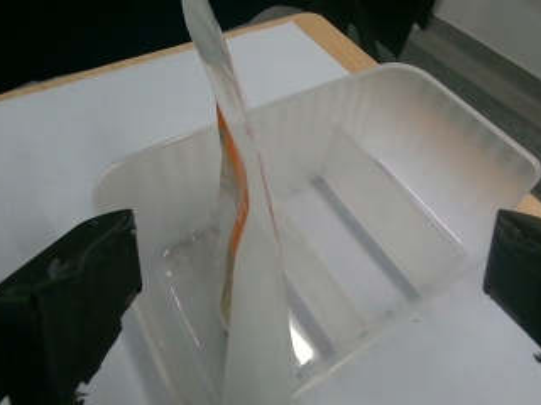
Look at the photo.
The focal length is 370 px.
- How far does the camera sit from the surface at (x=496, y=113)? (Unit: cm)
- Around 133.9 cm
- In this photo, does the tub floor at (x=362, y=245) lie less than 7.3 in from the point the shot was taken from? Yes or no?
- No
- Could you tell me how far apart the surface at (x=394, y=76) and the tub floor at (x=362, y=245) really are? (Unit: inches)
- Around 5.0 in
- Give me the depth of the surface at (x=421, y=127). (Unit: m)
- Around 0.272 m
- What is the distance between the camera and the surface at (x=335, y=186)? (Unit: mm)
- Around 301 mm
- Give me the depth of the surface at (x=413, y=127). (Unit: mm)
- Around 279 mm
